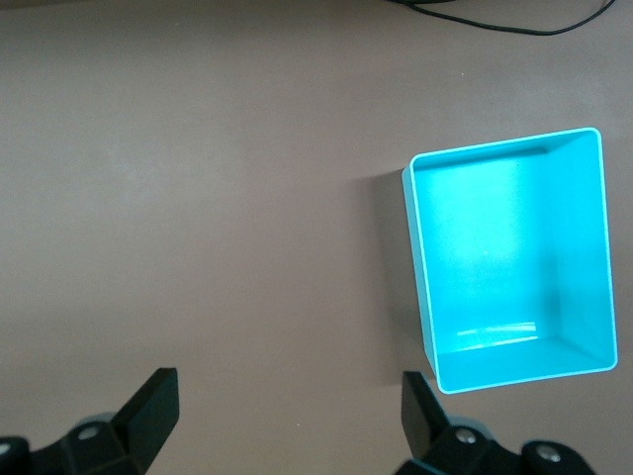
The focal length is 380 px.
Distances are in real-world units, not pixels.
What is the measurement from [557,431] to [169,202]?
728mm

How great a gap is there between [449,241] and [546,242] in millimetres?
152

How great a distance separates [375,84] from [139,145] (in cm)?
36.9

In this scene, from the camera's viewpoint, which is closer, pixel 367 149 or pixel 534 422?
pixel 367 149

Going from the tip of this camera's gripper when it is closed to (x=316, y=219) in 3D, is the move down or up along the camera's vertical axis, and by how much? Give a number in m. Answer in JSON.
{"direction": "up", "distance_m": 0.090}

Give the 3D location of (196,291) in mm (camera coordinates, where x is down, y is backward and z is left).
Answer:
(83, -606, 194)

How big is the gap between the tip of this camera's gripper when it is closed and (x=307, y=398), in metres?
0.501

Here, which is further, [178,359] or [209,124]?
[178,359]

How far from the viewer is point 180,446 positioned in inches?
24.98

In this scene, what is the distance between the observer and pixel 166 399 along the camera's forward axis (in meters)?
0.139

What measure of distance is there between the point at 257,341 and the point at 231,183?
0.832 ft

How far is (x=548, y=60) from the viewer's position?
22.16 inches

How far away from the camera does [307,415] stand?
62.6cm

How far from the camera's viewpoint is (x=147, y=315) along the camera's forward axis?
2.004ft

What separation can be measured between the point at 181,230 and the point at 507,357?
1.743ft

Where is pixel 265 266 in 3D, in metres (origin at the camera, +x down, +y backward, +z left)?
(0.043, -0.600, 0.083)

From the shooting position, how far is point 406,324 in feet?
1.994

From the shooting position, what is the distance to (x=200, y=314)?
61.0cm

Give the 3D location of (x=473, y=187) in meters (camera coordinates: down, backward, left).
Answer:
(-0.079, -0.582, -0.235)

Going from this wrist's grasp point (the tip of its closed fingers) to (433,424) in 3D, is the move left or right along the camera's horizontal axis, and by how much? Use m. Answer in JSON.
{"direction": "right", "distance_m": 0.045}

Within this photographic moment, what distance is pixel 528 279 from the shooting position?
59.7 centimetres

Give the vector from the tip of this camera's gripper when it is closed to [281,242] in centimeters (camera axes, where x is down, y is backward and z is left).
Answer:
(-5.4, -43.2, 4.7)

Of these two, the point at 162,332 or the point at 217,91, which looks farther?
the point at 162,332

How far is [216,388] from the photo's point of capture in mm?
623
